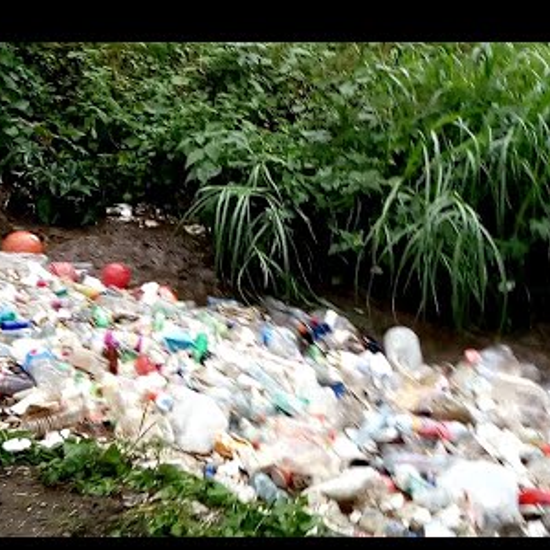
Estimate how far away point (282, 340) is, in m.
3.32
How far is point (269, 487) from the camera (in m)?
2.03
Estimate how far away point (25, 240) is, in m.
3.77
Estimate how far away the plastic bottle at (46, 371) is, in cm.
239.6
